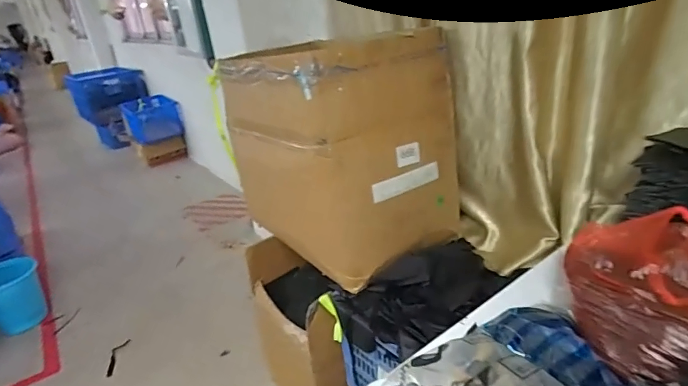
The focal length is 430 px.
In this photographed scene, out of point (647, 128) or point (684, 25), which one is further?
point (647, 128)

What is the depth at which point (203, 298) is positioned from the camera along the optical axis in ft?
6.572

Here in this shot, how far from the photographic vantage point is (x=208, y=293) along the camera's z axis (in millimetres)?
2025

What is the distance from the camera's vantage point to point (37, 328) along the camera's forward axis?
1977 millimetres

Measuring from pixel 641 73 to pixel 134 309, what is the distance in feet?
6.909

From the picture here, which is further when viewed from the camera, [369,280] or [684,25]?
[369,280]

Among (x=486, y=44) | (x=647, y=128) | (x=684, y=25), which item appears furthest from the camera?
(x=486, y=44)

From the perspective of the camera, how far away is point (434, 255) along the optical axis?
1.034 meters

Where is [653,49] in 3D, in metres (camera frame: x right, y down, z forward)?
(0.614, -0.285, 0.844)

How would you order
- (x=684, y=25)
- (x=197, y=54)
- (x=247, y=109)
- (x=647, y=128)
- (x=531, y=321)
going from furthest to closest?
(x=197, y=54) → (x=247, y=109) → (x=647, y=128) → (x=684, y=25) → (x=531, y=321)

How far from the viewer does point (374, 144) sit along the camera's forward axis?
984 millimetres

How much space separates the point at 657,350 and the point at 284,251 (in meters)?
1.090

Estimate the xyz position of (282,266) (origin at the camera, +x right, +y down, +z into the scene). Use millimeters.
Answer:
(-213, 255, 1475)

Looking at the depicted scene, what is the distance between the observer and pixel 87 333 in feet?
6.372

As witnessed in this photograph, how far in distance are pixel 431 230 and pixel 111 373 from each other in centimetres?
147.2

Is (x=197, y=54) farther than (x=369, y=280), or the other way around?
(x=197, y=54)

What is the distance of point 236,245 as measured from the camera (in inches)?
95.64

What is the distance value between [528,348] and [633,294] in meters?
0.160

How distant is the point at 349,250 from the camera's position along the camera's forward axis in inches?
41.14

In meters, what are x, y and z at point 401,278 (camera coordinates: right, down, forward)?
(0.137, 0.204, 1.019)

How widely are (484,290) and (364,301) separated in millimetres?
280

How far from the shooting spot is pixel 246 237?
258.9cm

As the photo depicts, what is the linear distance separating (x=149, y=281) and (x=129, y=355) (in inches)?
18.91
